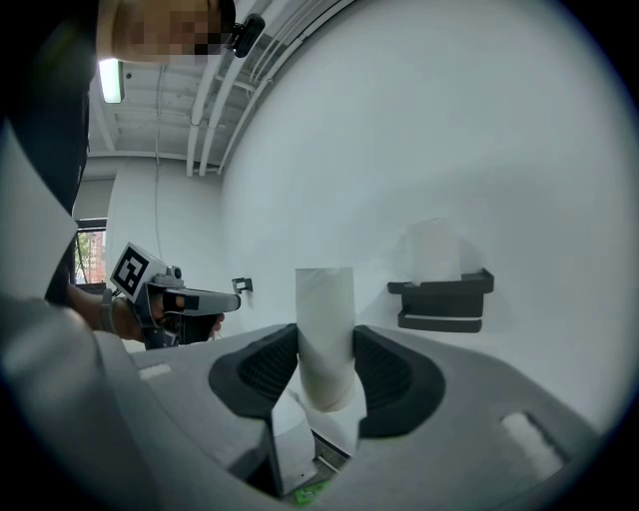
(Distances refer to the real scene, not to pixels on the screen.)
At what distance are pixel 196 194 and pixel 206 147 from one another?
70.3 centimetres

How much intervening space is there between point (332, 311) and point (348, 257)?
1.033 feet

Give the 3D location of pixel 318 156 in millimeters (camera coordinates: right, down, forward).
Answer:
(-10, -334, 473)

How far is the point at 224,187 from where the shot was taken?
5.776 ft

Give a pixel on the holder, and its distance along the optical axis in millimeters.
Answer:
(441, 300), 239 millimeters

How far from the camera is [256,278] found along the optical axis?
896 millimetres

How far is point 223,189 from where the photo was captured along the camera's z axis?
179.4 cm

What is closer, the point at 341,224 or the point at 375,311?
the point at 375,311

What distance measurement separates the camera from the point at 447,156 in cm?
21.3

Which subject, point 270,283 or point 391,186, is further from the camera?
point 270,283

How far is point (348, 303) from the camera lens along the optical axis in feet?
0.324

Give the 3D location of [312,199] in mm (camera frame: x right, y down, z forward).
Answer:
(-30, -183, 501)

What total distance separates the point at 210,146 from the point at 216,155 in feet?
1.838

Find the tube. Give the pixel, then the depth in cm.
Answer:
[323,328], 9.4 cm

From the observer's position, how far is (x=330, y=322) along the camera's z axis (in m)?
0.094

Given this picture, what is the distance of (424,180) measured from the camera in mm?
254

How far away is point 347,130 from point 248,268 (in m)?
0.991

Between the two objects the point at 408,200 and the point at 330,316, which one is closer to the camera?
the point at 330,316

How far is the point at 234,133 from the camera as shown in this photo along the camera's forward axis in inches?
46.74
